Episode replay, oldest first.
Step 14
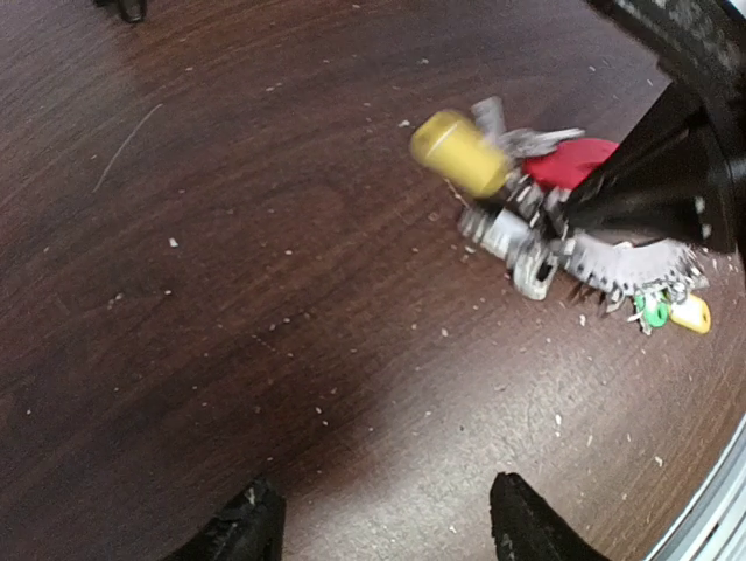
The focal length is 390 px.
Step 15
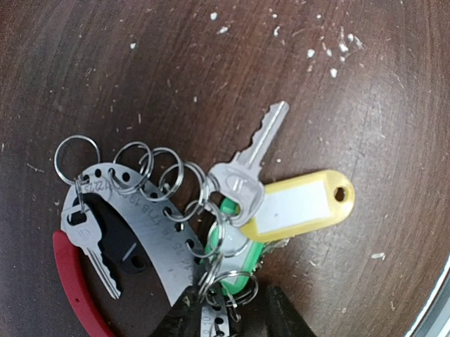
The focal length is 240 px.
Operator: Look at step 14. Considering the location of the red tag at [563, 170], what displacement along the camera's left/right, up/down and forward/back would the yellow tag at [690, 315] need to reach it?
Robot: 10.2 cm to the left, 7.3 cm up and 2.1 cm back
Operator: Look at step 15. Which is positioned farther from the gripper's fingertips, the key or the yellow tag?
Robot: the key
